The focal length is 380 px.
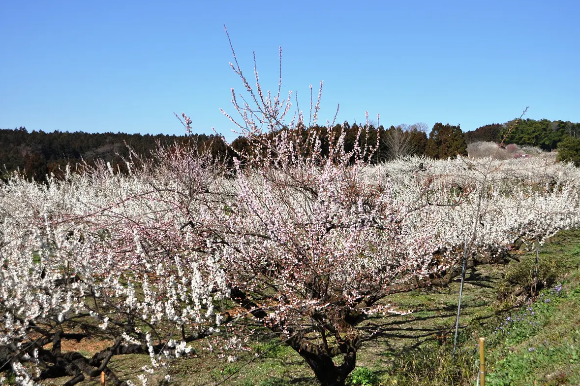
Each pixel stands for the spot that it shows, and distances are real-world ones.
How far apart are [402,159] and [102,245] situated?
26.8 meters

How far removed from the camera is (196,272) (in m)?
4.92

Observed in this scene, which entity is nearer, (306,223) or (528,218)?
(306,223)

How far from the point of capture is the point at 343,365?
20.6 ft

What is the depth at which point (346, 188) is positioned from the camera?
7.26m

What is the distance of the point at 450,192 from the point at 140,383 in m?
14.7

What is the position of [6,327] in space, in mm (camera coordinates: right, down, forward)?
(-3832, 1810, 5261)

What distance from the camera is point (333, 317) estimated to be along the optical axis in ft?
19.0

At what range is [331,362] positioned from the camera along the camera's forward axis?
6.24m

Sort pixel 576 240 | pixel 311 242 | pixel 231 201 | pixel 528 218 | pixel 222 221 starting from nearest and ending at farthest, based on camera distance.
pixel 311 242, pixel 222 221, pixel 231 201, pixel 528 218, pixel 576 240

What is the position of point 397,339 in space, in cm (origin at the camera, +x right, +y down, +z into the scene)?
(245, 332, 863)

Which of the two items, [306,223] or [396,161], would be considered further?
[396,161]

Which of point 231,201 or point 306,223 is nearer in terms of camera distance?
point 306,223

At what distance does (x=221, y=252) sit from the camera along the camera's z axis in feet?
23.9

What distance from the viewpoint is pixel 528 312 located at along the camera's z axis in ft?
23.0

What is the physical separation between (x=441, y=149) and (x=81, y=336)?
1381 inches

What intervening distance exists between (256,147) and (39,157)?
30828mm

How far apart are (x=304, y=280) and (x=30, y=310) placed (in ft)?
14.1

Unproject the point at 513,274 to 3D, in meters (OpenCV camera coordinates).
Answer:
(6.33, 2.29, 10.67)

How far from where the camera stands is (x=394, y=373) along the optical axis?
6.15 meters

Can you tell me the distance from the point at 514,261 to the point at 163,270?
14.2 metres

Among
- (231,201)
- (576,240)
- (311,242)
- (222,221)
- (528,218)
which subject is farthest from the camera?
(576,240)

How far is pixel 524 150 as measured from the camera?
46023mm
